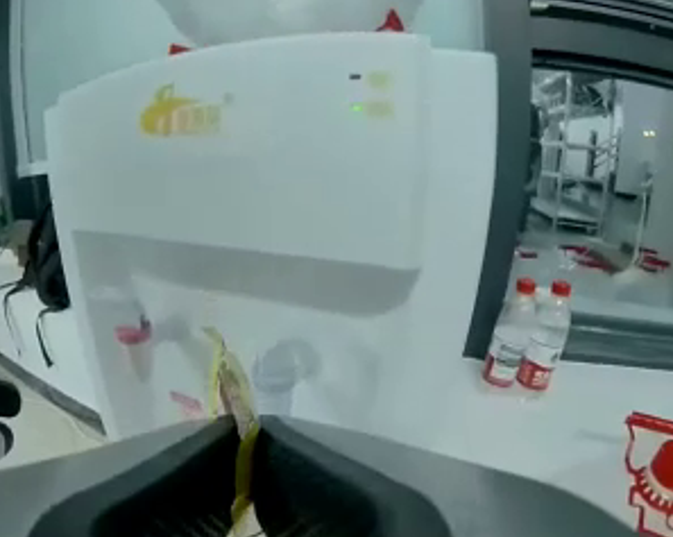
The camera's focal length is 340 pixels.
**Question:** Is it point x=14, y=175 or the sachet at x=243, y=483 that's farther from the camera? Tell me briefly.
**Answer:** Measured from the camera, the farther of point x=14, y=175 and the sachet at x=243, y=483 is point x=14, y=175.

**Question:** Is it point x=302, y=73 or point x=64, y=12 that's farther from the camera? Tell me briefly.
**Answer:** Measured from the camera, the farther of point x=302, y=73 and point x=64, y=12 is point x=64, y=12.

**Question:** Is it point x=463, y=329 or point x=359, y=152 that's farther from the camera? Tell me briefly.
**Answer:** Measured from the camera, the farther of point x=463, y=329 and point x=359, y=152 is point x=463, y=329.

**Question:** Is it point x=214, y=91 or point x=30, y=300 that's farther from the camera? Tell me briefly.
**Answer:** Measured from the camera, the farther of point x=214, y=91 and point x=30, y=300 is point x=30, y=300.

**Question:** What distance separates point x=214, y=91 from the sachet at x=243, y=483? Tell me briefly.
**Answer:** The estimated distance from the sachet at x=243, y=483 to point x=214, y=91 is 6.9 inches.

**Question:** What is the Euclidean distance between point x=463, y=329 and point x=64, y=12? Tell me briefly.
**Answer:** The 3D distance between point x=463, y=329 and point x=64, y=12 comes to 60.6 inches.

